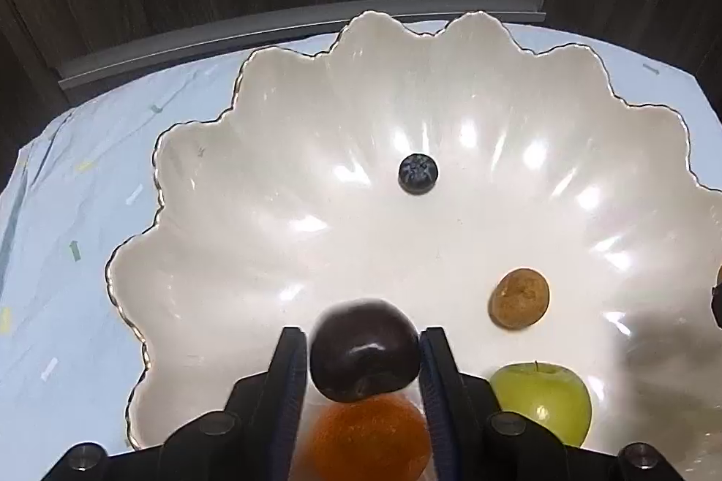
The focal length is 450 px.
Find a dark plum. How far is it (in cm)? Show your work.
Location: (365, 348)
Edge pixels: (309, 363), (417, 336)
Size in the image = sqrt((417 - 309)^2 + (363 - 336)^2) = 111 px
Real size ≈ 2.8 cm
Depth = focal length * real size / size in the image = 450 * 2.8 / 111 = 11.4 cm
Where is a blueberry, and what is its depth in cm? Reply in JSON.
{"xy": [418, 169], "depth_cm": 23.7}
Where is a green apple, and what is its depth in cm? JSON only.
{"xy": [548, 394], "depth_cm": 14.6}
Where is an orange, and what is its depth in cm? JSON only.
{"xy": [369, 450], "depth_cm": 14.7}
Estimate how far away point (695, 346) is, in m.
0.167
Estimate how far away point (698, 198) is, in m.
0.186
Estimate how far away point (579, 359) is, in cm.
19.7
